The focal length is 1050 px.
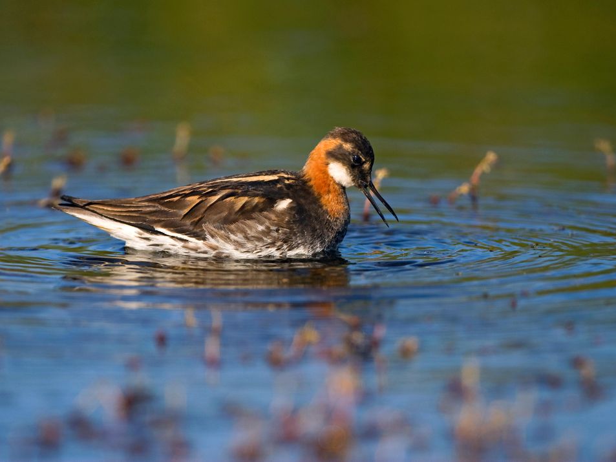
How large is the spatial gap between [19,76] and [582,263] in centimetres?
1198

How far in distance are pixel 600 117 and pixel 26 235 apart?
9.31 meters

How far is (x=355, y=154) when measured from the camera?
11203 mm

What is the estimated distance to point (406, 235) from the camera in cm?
1123

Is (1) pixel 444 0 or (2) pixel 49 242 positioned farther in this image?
(1) pixel 444 0

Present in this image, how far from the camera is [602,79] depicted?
1783cm

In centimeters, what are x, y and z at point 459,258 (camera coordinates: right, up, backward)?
(144, -26, -1003)

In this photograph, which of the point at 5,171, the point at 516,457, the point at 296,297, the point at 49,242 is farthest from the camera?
the point at 5,171

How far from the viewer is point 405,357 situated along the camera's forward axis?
7204 millimetres

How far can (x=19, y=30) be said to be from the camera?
2090cm

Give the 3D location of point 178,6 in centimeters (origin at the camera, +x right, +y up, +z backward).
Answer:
(-268, 466, -2180)

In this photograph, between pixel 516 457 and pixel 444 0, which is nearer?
pixel 516 457

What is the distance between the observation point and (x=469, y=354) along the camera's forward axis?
7.30 m

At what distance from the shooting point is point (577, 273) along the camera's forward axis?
30.9 feet

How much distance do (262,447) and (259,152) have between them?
9.27m

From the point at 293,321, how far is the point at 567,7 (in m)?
15.2

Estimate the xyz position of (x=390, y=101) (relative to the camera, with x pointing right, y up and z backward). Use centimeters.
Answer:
(135, 211, -1716)

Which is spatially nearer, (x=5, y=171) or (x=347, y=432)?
(x=347, y=432)

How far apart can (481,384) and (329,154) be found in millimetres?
4955

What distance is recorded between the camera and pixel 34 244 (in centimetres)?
1069

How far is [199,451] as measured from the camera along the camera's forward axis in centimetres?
578

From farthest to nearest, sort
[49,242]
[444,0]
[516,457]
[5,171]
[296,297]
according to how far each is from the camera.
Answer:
[444,0]
[5,171]
[49,242]
[296,297]
[516,457]

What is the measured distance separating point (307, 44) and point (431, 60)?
2572 mm
